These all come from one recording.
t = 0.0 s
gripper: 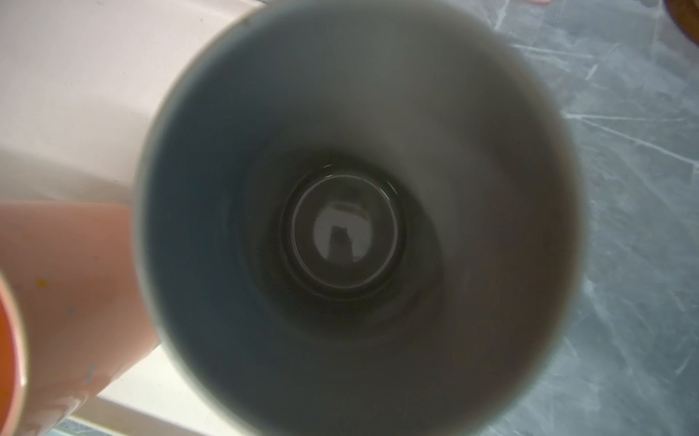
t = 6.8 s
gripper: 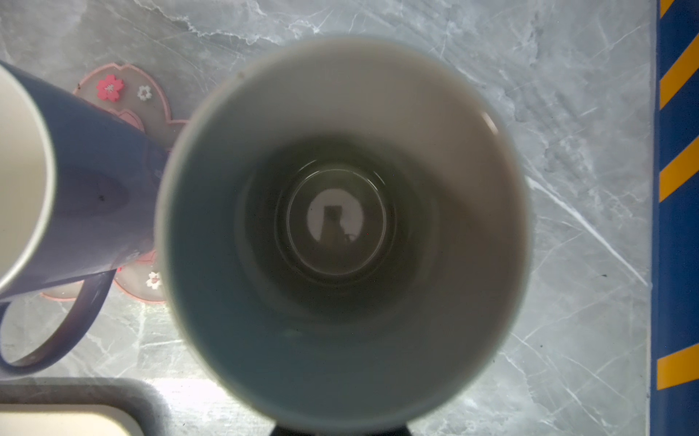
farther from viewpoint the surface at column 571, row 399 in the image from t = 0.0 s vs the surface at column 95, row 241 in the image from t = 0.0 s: surface at column 571, row 399 in the image from t = 0.0 s
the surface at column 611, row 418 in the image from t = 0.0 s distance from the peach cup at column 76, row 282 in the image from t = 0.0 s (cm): 30
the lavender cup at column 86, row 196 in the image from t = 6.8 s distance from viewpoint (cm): 9
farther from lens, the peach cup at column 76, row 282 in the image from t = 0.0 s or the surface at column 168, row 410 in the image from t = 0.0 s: surface at column 168, row 410 in the image from t = 0.0 s
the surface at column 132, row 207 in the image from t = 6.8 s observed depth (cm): 12
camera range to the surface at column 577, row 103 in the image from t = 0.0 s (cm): 16
